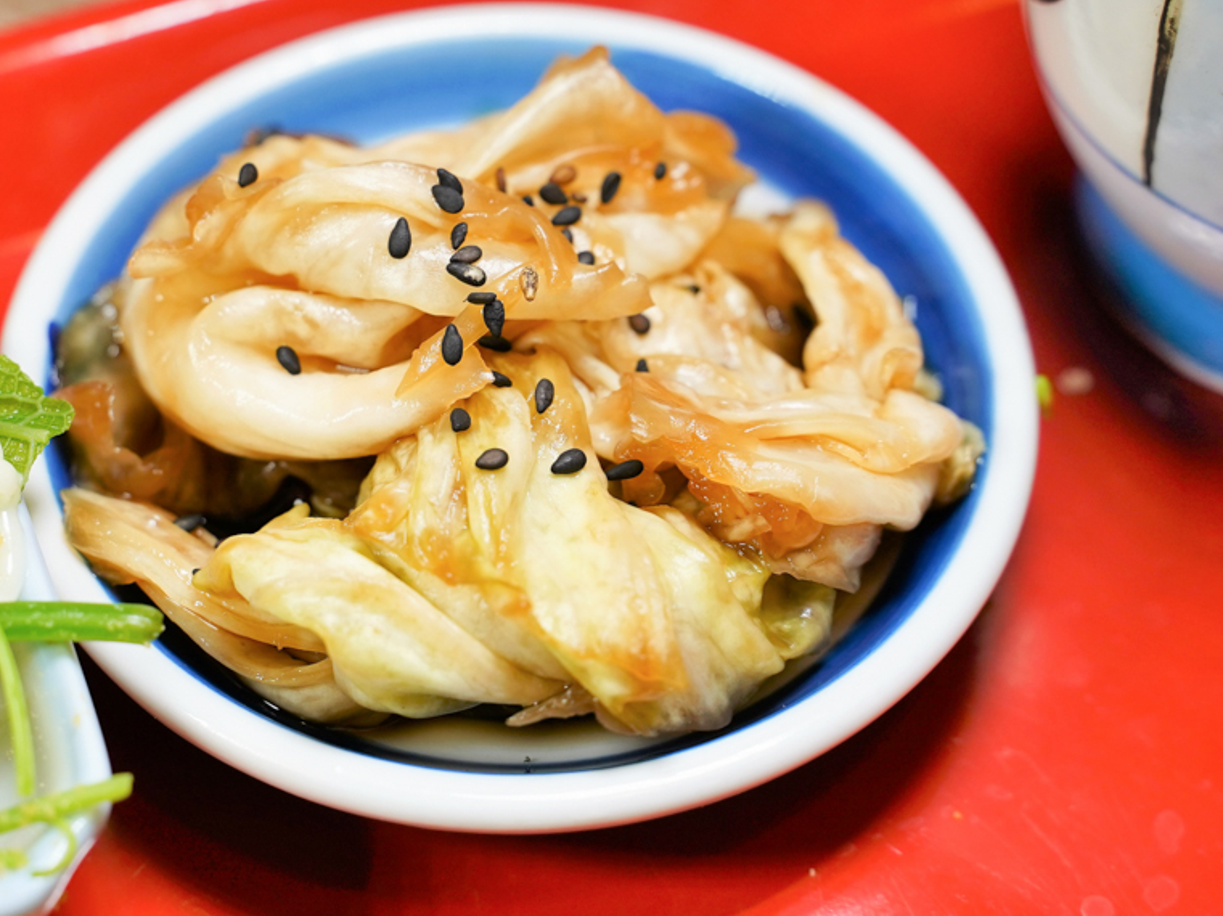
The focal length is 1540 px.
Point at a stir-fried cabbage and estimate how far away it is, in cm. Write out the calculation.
Pixel: (508, 417)
Edge pixels: (84, 417), (977, 436)
Size in pixels = sqrt((977 - 84)^2 + (436 - 417)^2) = 893 px
True size ≈ 10.0 cm
Distance = focal length * true size / size in pixels = 1540 * 10.0 / 893 = 17.2 cm
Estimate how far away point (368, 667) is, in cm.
15.9
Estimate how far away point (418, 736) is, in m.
0.172
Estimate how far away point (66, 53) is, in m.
0.233
